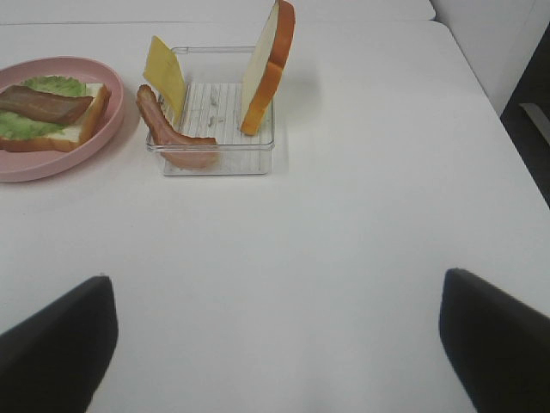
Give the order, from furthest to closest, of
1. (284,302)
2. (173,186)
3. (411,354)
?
(173,186)
(284,302)
(411,354)

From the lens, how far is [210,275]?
0.396 meters

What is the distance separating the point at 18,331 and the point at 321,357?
0.963 feet

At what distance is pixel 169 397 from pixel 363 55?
1.686 ft

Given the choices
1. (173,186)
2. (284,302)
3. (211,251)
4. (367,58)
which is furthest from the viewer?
(367,58)

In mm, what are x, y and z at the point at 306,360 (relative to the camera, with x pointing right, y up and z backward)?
(25, -135, -345)

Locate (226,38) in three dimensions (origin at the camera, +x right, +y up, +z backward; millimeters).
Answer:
(-75, 236, -666)

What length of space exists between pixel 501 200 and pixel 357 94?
0.223 m

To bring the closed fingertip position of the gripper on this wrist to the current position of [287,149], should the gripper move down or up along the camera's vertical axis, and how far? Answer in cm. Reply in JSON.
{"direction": "up", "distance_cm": 8.1}

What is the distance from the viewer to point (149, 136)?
45.4cm

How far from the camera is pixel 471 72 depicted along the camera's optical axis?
1.979 ft

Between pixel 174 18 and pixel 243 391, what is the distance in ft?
1.935

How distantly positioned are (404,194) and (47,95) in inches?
17.07

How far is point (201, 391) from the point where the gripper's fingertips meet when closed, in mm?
249

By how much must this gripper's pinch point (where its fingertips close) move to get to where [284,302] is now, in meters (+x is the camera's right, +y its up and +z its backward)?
(0.008, -0.067, -0.258)

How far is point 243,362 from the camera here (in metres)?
0.344

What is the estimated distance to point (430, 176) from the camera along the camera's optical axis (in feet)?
1.563

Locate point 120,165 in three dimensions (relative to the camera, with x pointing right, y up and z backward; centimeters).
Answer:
(-17.5, 2.9, -49.0)

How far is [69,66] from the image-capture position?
576mm

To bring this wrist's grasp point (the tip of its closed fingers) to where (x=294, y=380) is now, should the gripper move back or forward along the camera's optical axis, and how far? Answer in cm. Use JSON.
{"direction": "forward", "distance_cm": 21.5}

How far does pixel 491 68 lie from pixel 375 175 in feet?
0.762

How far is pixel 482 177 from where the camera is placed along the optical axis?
0.475 m

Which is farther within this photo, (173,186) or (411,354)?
(173,186)

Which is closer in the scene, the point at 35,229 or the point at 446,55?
the point at 35,229

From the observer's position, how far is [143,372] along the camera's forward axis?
34.0 centimetres

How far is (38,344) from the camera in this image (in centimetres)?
8.3

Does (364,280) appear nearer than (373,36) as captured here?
Yes
